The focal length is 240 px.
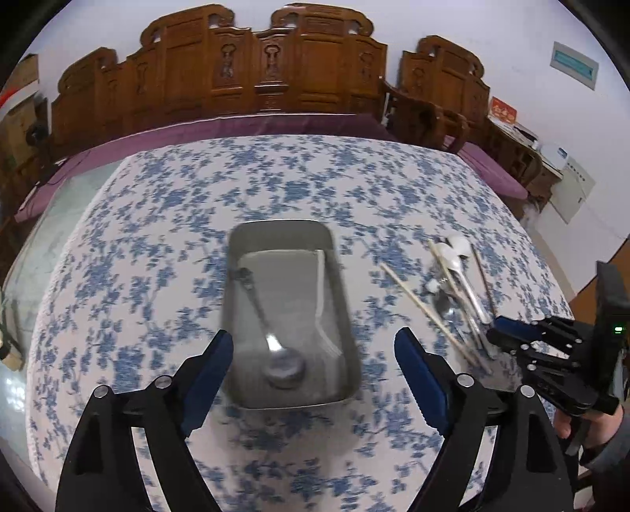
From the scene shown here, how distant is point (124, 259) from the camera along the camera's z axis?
11.38 inches

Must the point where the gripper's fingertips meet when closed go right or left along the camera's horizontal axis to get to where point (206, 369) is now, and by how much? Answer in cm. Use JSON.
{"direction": "left", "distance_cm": 4.4}

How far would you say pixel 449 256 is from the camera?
336 mm

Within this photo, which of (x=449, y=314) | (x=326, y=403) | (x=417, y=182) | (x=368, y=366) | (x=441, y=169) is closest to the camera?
(x=326, y=403)

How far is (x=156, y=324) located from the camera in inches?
9.51

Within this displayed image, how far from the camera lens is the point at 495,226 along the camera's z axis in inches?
17.48

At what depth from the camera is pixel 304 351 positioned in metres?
0.248

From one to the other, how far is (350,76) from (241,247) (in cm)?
118.5

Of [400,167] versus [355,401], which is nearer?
[355,401]

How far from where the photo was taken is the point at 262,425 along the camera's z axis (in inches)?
7.69

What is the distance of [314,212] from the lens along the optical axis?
0.385 metres

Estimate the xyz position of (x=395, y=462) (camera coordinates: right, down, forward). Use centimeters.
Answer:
(8.2, 19.8, 17.7)

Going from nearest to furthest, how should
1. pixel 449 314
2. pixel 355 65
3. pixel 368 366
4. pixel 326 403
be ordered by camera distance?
pixel 326 403 → pixel 368 366 → pixel 449 314 → pixel 355 65

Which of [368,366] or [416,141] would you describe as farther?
[416,141]

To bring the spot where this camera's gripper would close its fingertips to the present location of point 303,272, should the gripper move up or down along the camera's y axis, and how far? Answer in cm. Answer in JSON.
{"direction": "up", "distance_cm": 2.9}

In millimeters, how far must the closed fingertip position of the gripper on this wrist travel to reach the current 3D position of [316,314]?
146

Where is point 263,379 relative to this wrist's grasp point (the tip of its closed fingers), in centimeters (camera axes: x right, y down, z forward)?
(-5.2, 7.8, 9.3)

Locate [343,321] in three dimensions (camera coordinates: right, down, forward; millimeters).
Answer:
(32, 61, 270)

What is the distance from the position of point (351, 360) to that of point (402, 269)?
0.508 feet

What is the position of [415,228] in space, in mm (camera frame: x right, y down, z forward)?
(174, -69, 392)

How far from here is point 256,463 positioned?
17.0 cm

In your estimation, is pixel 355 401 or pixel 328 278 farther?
pixel 328 278

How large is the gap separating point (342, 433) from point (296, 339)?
11.2 centimetres

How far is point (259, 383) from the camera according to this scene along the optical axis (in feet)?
0.724

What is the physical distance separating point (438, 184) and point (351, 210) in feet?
0.943

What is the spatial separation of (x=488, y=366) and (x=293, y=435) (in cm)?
26.3

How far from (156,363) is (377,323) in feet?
0.866
